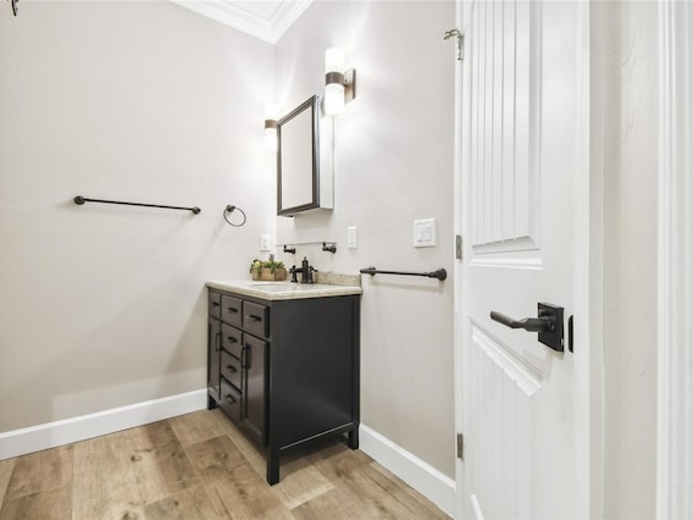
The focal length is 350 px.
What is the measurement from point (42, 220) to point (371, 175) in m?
1.73

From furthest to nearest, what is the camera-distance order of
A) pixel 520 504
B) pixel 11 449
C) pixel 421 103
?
pixel 11 449 → pixel 421 103 → pixel 520 504

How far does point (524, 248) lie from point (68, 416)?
7.82 ft

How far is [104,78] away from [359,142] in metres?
1.51

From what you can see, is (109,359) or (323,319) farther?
(109,359)

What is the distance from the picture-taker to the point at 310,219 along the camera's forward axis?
226 cm

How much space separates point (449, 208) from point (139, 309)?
1871 millimetres

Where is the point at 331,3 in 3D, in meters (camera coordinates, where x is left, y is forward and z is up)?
(0.09, 2.05, 1.50)

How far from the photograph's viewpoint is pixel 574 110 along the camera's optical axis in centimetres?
54

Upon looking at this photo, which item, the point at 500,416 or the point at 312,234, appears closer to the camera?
the point at 500,416

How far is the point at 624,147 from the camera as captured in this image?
1.55ft

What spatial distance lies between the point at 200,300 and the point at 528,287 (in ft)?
6.94

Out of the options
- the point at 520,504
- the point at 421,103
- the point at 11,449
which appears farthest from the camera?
the point at 11,449

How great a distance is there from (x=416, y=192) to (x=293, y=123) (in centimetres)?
114

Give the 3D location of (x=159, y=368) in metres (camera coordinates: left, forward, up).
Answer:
(1.15, 2.18, -0.66)

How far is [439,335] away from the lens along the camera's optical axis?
143 cm

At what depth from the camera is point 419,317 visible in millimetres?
1524

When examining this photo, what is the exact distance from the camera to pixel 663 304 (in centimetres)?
41

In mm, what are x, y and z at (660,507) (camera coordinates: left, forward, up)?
(-368, 405, -289)

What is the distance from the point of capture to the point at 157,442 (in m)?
1.90

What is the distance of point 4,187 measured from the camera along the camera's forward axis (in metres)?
1.78

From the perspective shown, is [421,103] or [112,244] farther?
[112,244]

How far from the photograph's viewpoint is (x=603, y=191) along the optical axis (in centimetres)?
50
